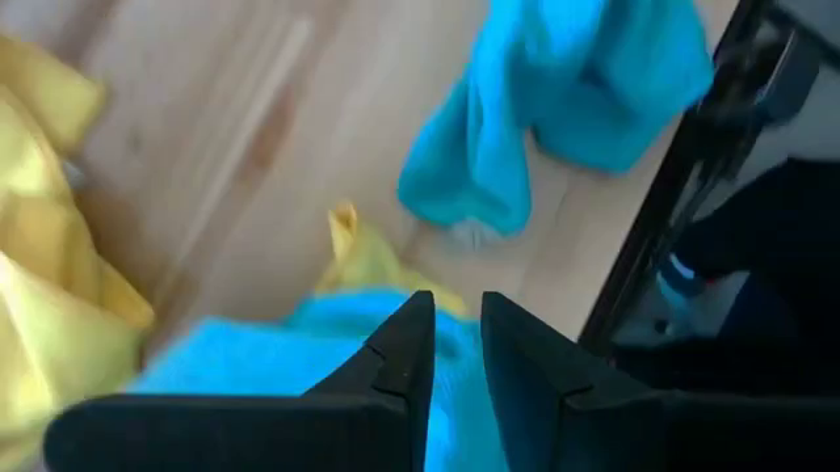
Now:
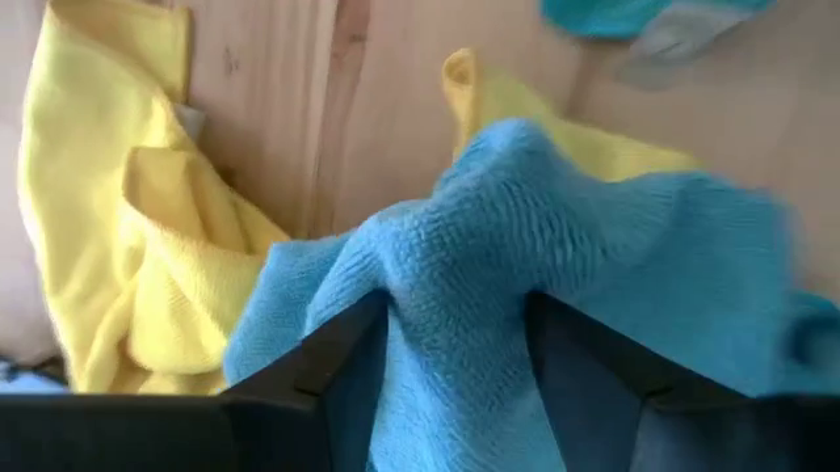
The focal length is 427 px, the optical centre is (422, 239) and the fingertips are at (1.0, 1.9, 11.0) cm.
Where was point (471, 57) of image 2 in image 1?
[354, 211]
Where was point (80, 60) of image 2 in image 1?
out of view
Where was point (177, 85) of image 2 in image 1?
[67, 142]
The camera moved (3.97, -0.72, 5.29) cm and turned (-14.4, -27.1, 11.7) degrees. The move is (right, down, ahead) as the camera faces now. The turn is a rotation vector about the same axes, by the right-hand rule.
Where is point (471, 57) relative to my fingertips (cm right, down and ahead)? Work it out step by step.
Match in image 1: (354, 211)
Lens distortion: small
With the camera's turn undone = (354, 211) rotated by (14.4, 27.1, -11.7) degrees = (546, 88)
Disparity in x = 546 - 471 = 75 px
Pixels from centre = 546 - 422 = 124 px
Depth = (focal length · move right - pixels from centre · move ahead) / disparity = (427 · 3.97 - 124 · 5.29) / 75 = (1695.19 - 655.96) / 75 = 1039.23 / 75 = 13.9 cm
Right of the camera = (x - centre x) · depth / focal length = (471 - 422) · 13.9 / 427 = 1.6 cm
Down from the camera = (y - centre y) · depth / focal length = (57 - 239) · 13.9 / 427 = -5.9 cm
From the fingertips = (right, down, depth) - fingertips = (1.6, -5.9, 13.9) - (1.0, 1.9, 11.0) = (0.6, -7.8, 2.9) cm
Is that point where the fingertips would close? no
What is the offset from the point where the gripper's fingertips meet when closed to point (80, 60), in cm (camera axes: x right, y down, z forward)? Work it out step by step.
Match in image 1: out of view, so can't triangulate
Depth ≈ 19.8 cm
Right of the camera ≈ -16.1 cm
Down from the camera ≈ -8.4 cm
From the fingertips = (right, down, depth) - fingertips = (-16.1, -8.4, 19.8) - (1.0, 1.9, 11.0) = (-17.1, -10.3, 8.8) cm
Is that point where the fingertips would close? no
